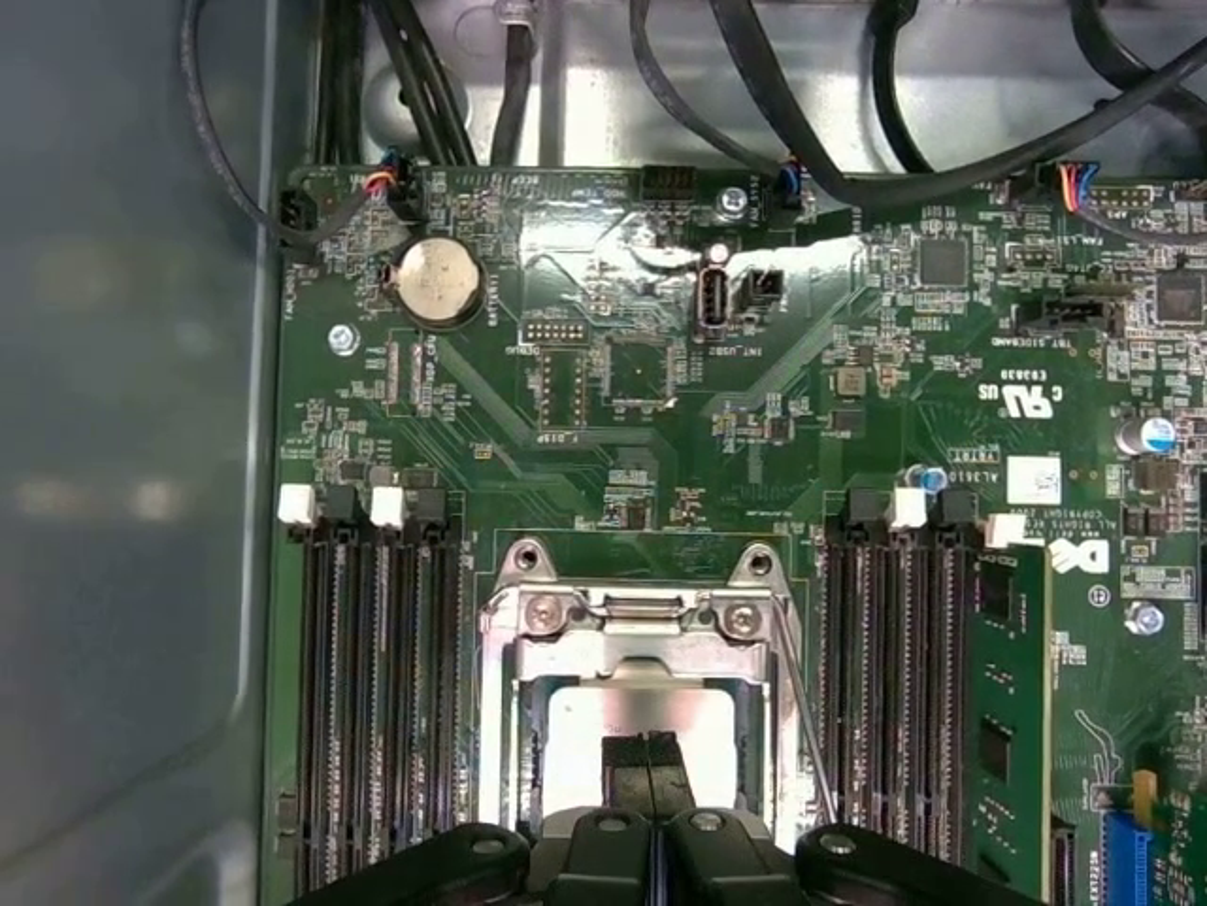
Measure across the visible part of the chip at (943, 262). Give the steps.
True size ≈ 1.2 cm
Edges: (919, 262), (968, 262)
Apparent size = 968 - 919 = 49 px
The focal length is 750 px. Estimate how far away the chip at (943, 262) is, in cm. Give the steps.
Distance from the camera = focal length * true size / apparent size = 750 * 1.2 / 49 = 18.4 cm
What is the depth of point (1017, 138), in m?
0.196
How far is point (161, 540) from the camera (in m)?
0.142
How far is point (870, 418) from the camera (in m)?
0.181
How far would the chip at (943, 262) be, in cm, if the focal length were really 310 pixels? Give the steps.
Distance from the camera = focal length * true size / apparent size = 310 * 1.2 / 49 = 7.6 cm
